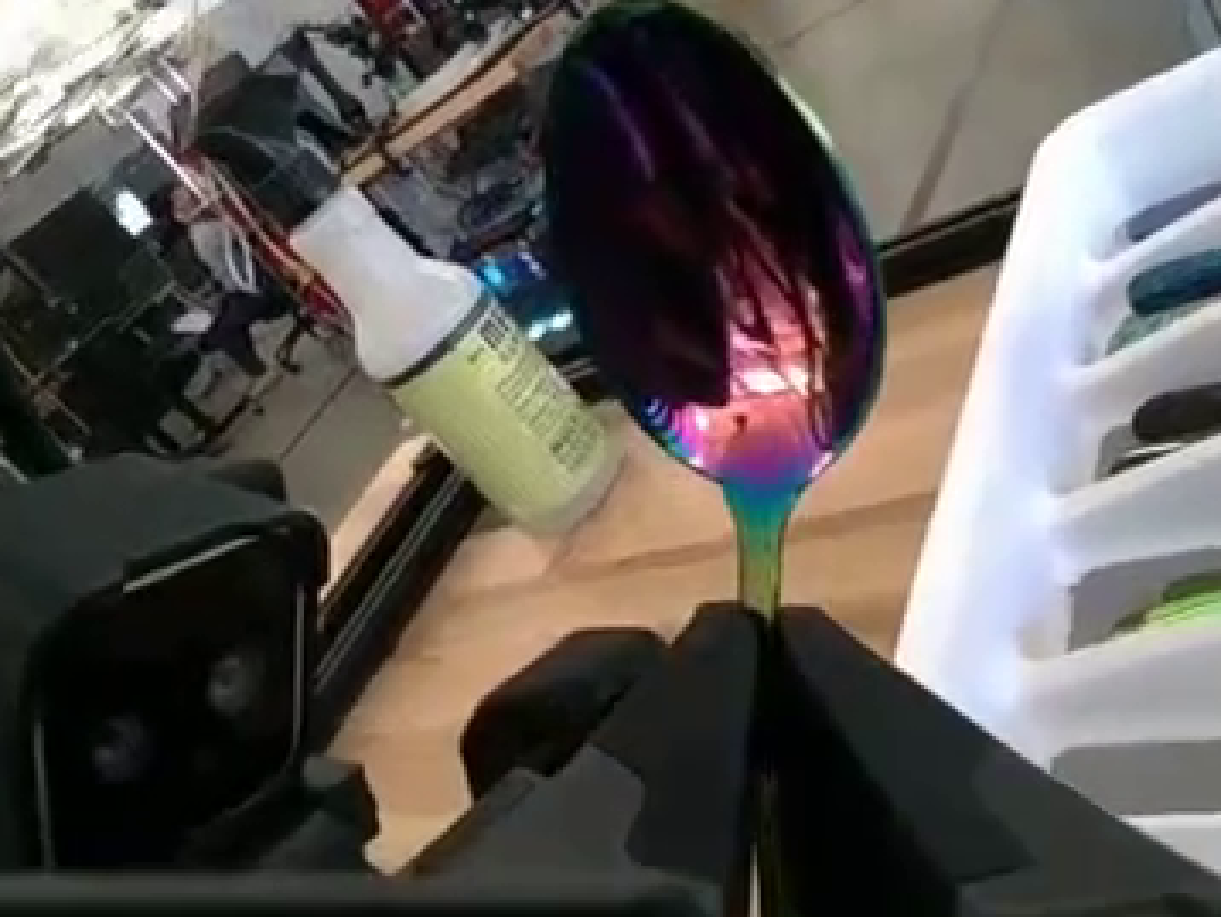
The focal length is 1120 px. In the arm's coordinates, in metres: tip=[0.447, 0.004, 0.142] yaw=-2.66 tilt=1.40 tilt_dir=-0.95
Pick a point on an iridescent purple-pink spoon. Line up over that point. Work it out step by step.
Iridescent purple-pink spoon: pixel (711, 243)
Going straight down, the gripper lands: below the picture
Error right in the picture ≈ 0.016 m
Error up in the picture ≈ 0.021 m
Picture right, in the arm's axes = (cos(yaw), sin(yaw)) = (cos(-2.66), sin(-2.66)) = (-0.886, -0.463)
Picture up, in the arm's axes = (-sin(yaw), cos(yaw)) = (0.463, -0.886)
Move = error right × picture right + error up × picture up = 0.016 × (-0.886, -0.463) + 0.021 × (0.463, -0.886) = (-0.004, -0.026) m
New position = tip + move = (0.447, 0.004) + (-0.004, -0.026) = (0.443, -0.022) m
Distance to move = √((-0.004)² + (-0.026)²) = 0.026 m
Already lined up (within 0.02 m)? 0.026 ≥ 0.02, so no
